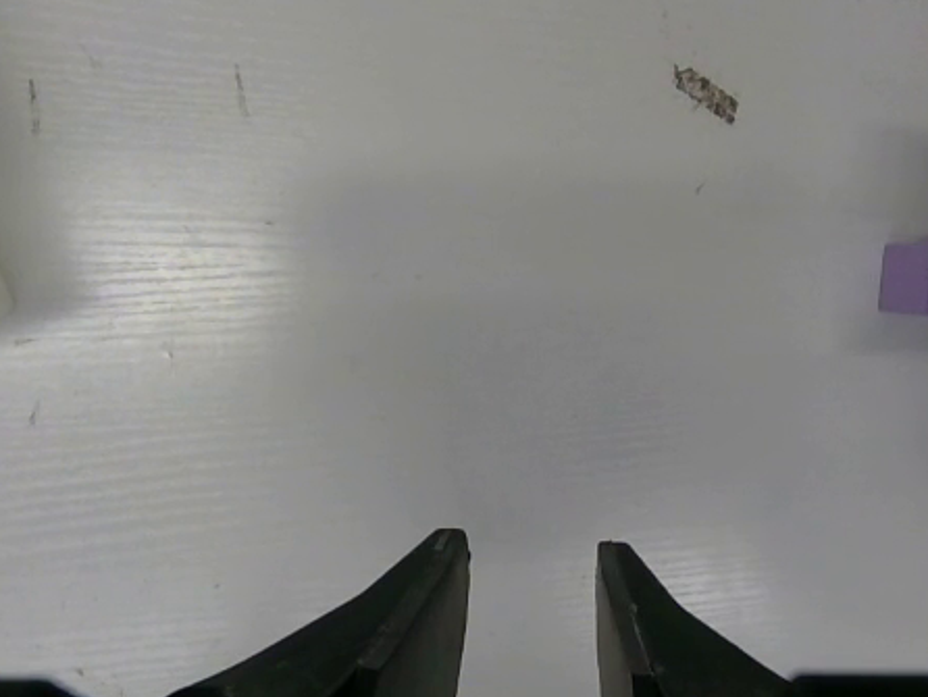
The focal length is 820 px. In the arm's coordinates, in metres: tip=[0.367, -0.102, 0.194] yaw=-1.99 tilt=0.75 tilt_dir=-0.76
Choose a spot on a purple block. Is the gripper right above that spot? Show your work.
Purple block: pixel (914, 288)
Going straight down, the gripper lands at: (409, 420)
Error right in the image ≈ 0.212 m
Error up in the image ≈ 0.053 m
Image right, in the arm's axes = (cos(yaw), sin(yaw)) = (cos(-1.99), sin(-1.99)) = (-0.407, -0.913)
Image up, in the arm's axes = (-sin(yaw), cos(yaw)) = (0.913, -0.407)
Move = error right * image right + error up * image up = 0.212 * (-0.407, -0.913) + 0.053 * (0.913, -0.407) = (-0.038, -0.215) m
Target = tip + move = (0.367, -0.102) + (-0.038, -0.215) = (0.329, -0.317) m
Distance to move = sqrt((-0.038)^2 + (-0.215)^2) = 0.218 m
Lined up (within 0.02 m)? 0.218 >= 0.02, so no
